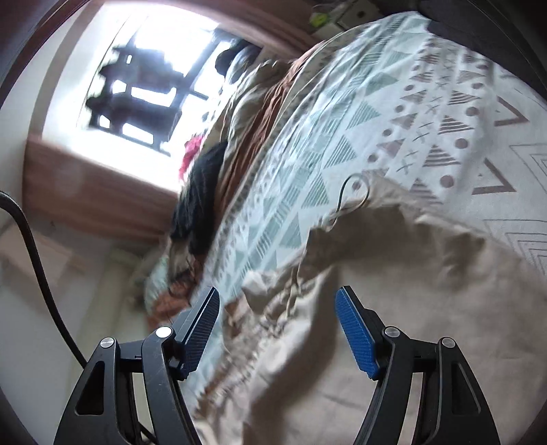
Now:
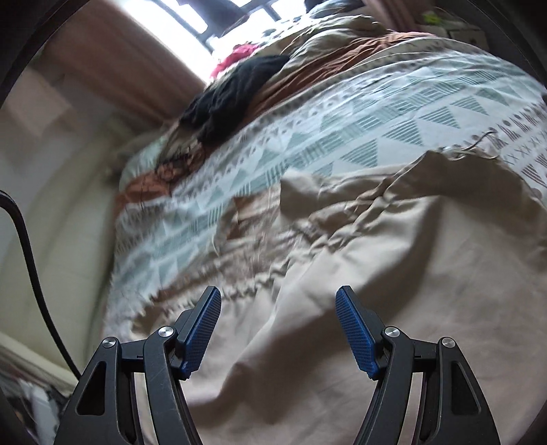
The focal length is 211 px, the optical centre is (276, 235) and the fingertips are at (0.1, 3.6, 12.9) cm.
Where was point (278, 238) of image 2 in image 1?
[253, 332]
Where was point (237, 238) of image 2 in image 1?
[236, 336]
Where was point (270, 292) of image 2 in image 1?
[256, 372]
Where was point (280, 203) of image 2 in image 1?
[249, 304]
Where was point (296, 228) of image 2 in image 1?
[259, 322]
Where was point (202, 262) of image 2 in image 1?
[222, 359]
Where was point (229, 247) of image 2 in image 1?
[232, 345]
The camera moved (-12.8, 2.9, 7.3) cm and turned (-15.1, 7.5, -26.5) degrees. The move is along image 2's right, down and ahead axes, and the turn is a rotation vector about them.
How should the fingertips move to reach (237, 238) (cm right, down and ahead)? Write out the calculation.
In image 1: (236, 336)
Lens distortion: too large to triangulate
Estimated depth: about 31.5 cm
Right of the camera = (x - centre x) * depth / focal length = (237 - 276) * 31.5 / 211 = -5.8 cm
Down from the camera = (y - centre y) * depth / focal length = (238 - 235) * 31.5 / 211 = 0.4 cm
Offset = (right, down, depth) - fingertips = (-5.8, 0.4, 31.5) - (0.1, 3.6, 12.9) = (-5.9, -3.2, 18.6) cm
Between the fingers? no
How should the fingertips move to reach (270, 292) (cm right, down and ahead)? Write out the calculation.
In image 1: (256, 372)
Lens distortion: too large to triangulate
Estimated depth: about 23.1 cm
Right of the camera: about -0.6 cm
Down from the camera: about 6.5 cm
Offset = (right, down, depth) - fingertips = (-0.6, 6.5, 23.1) - (0.1, 3.6, 12.9) = (-0.7, 2.9, 10.2) cm
Between the fingers? no
